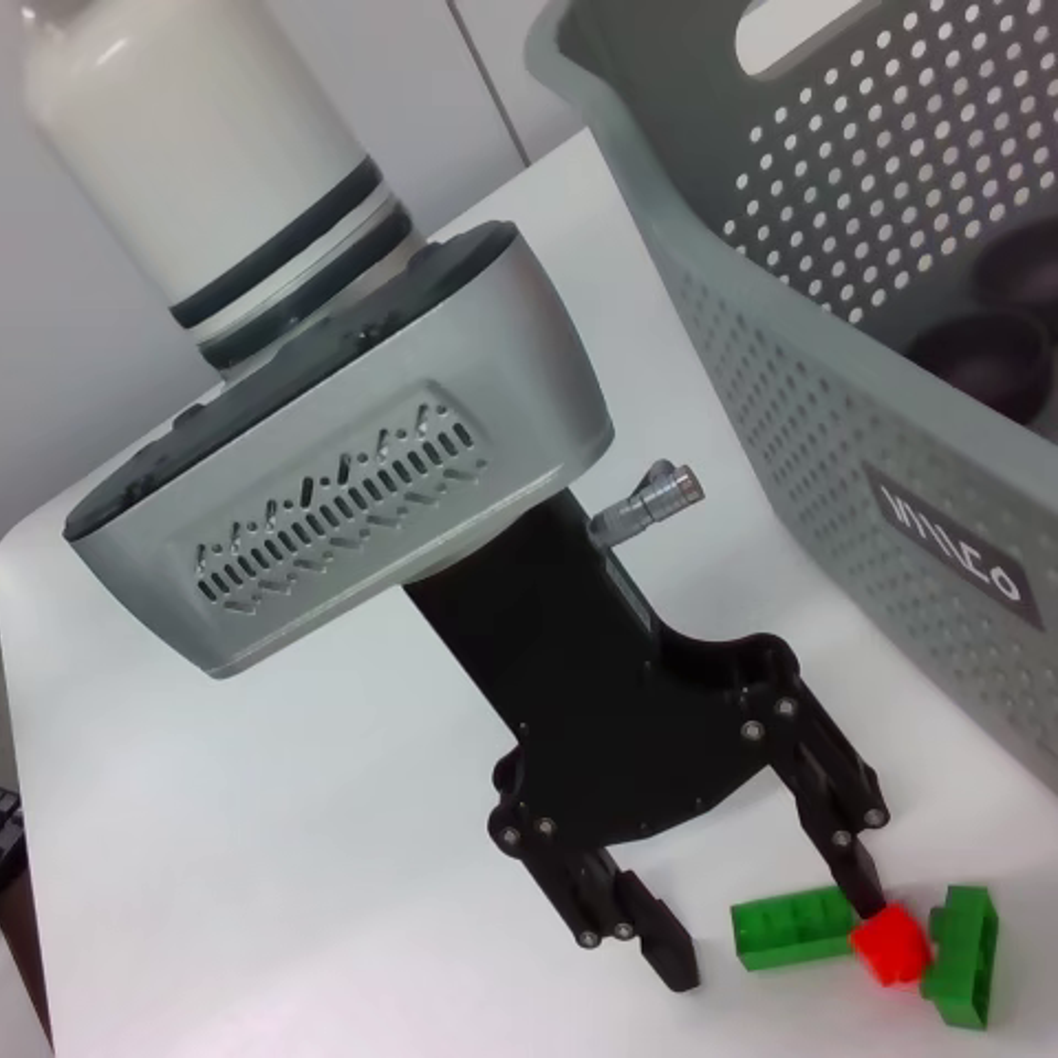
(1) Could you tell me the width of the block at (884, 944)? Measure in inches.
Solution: 0.7 in
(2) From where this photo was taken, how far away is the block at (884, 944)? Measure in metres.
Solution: 0.337 m
